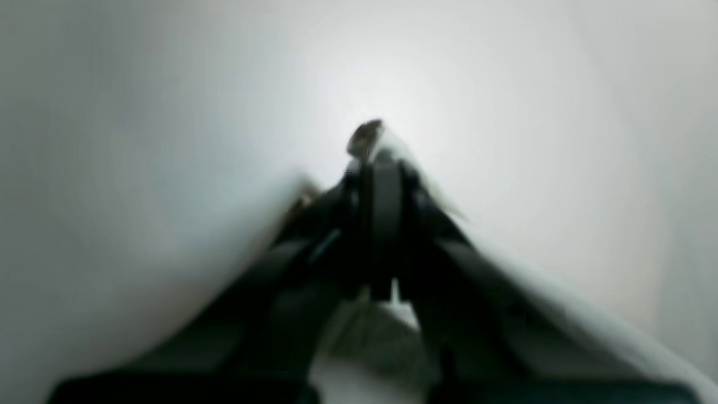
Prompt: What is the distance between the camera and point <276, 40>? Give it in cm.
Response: Estimated at 21.0 cm.

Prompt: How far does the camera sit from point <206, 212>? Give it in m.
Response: Somewhere near 0.183 m.

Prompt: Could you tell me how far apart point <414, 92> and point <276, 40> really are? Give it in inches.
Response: I get 3.7 in.

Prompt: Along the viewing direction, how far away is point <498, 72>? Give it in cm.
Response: I'd estimate 25.3 cm.

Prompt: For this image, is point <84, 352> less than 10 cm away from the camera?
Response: no

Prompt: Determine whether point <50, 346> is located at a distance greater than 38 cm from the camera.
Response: no

